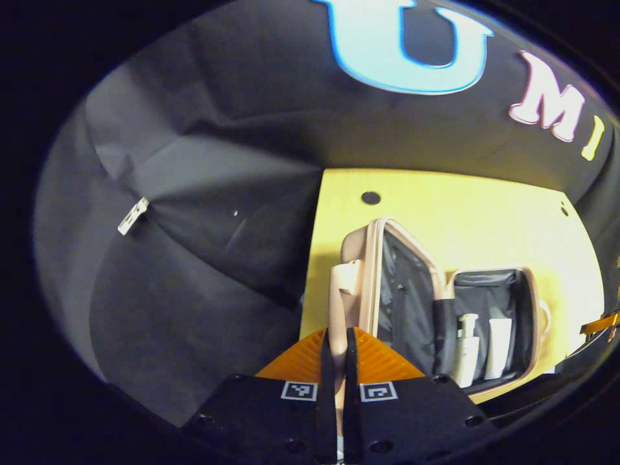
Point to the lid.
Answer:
(393, 290)

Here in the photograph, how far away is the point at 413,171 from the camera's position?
48.0 centimetres

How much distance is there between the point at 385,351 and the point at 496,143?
56.2 centimetres

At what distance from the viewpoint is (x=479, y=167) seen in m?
0.396

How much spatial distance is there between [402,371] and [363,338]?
0.139 feet

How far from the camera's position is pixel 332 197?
476 millimetres

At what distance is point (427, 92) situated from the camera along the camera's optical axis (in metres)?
0.255

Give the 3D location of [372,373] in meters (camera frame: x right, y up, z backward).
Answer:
(0.026, -0.075, -0.072)

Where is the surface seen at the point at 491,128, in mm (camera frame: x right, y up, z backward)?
(397, 278, -272)

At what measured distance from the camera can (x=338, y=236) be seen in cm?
40.9

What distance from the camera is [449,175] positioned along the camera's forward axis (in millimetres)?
451

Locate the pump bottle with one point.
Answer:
(464,349)

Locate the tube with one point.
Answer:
(496, 349)

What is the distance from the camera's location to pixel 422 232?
0.384 meters

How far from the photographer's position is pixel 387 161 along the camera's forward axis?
0.464 meters
